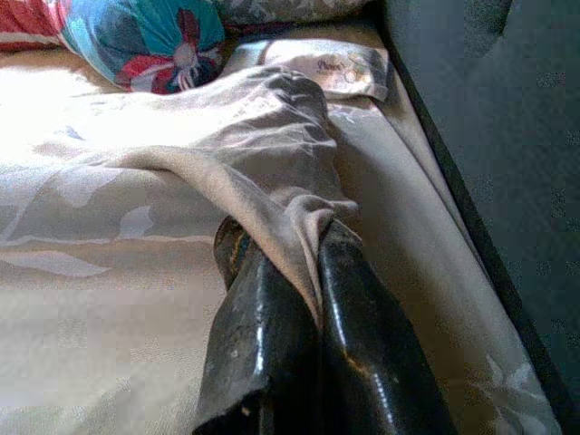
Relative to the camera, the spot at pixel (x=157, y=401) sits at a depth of 0.103 metres.
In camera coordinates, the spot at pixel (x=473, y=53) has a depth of 0.350 metres.
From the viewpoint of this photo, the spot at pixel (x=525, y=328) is 0.303 metres away.
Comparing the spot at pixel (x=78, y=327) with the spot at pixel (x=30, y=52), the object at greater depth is the spot at pixel (x=30, y=52).
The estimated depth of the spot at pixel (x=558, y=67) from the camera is 0.237 metres.
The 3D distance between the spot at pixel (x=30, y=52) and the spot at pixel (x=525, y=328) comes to 1.149 metres.
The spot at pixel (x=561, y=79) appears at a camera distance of 0.236 metres.
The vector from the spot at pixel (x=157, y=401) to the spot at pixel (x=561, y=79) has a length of 0.291 metres.
